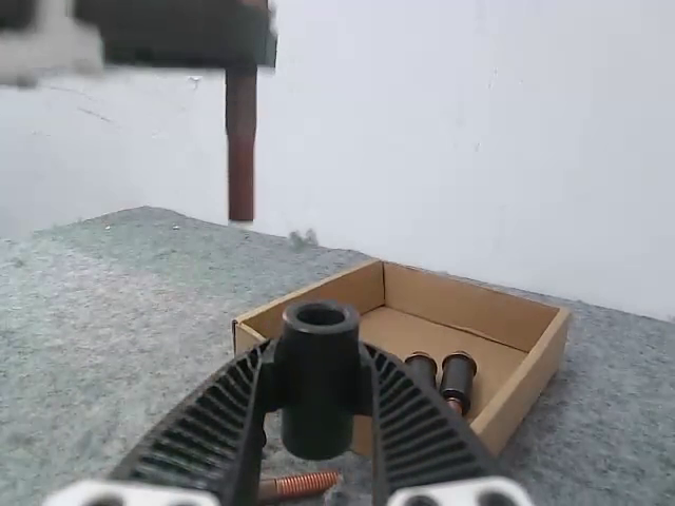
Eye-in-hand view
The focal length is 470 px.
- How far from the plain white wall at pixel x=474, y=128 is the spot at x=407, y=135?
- 6.3 cm
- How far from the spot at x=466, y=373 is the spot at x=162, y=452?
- 21.3 cm
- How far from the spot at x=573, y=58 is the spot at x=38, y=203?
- 86.0 cm
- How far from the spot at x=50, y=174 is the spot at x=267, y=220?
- 46.2 cm
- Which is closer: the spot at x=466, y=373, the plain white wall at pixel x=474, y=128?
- the spot at x=466, y=373
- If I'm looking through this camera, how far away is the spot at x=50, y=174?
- 78.7 cm
